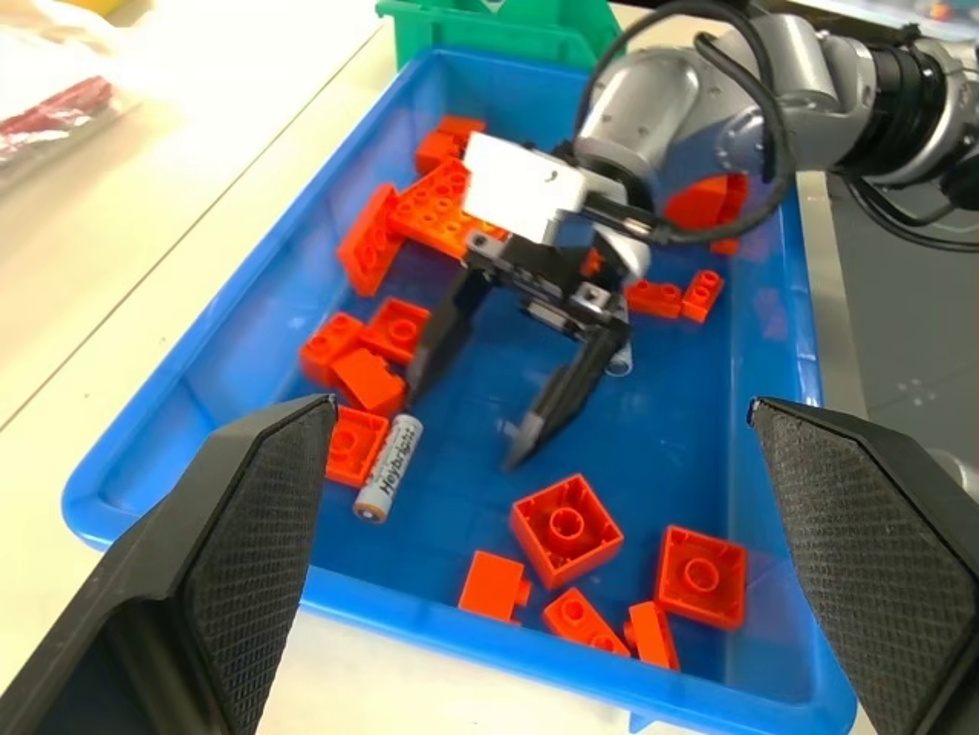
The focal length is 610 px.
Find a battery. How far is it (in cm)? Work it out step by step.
Location: (372, 506)
Edges: (366, 519), (413, 418)
Size in the image = sqrt((413 - 366)^2 + (519 - 418)^2) = 111 px
Actual size: about 4.4 cm
Depth = focal length * actual size / size in the image = 610 * 4.4 / 111 = 24.2 cm
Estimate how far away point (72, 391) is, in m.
0.269
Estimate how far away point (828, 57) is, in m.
0.264
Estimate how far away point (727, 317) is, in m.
0.314
